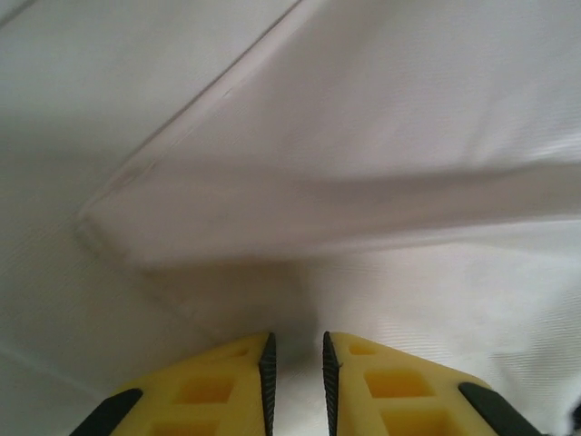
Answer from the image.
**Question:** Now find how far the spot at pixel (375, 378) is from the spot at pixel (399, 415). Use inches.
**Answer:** 0.6 in

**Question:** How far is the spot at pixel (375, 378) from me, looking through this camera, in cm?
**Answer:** 7.2 cm

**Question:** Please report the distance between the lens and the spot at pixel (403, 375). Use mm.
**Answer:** 70 mm

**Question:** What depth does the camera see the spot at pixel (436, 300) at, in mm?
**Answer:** 101 mm

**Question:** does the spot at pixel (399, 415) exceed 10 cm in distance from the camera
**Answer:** No

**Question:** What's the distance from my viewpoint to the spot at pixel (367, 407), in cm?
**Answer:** 5.8 cm

